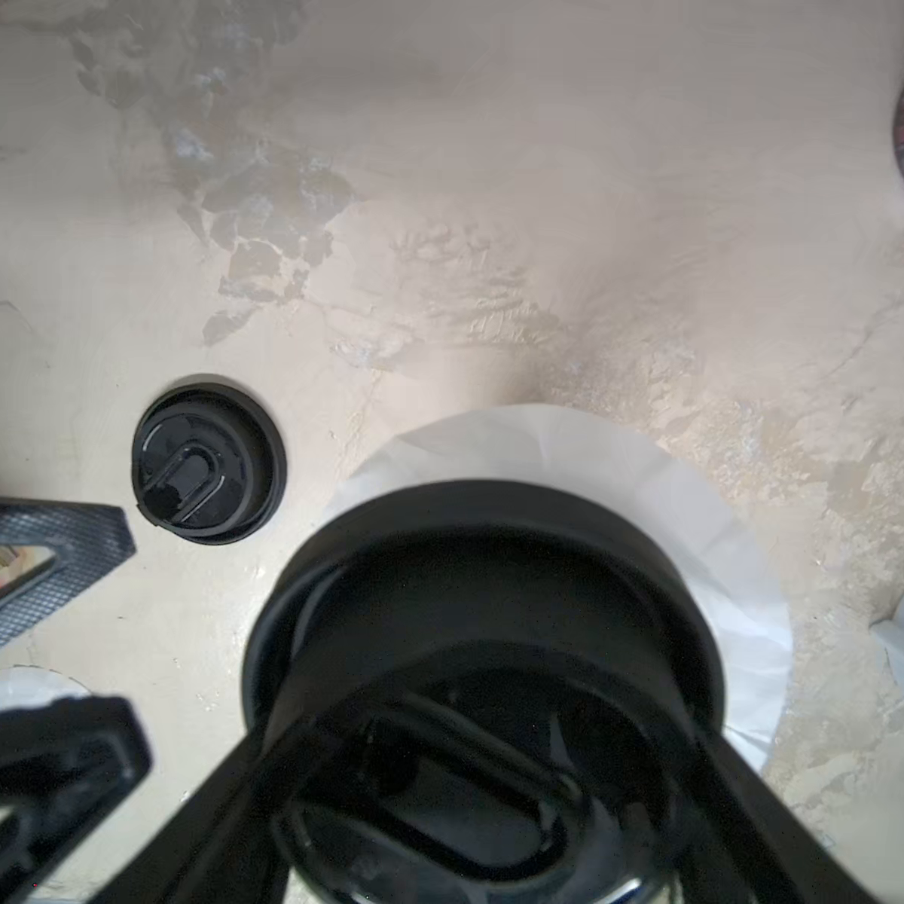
<question>If the camera pans right, will the black lid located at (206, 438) drift toward the middle of the frame?</question>
<answer>no</answer>
<question>Which side of the image, left or right, is nearer to the black lid?</question>
<answer>left</answer>
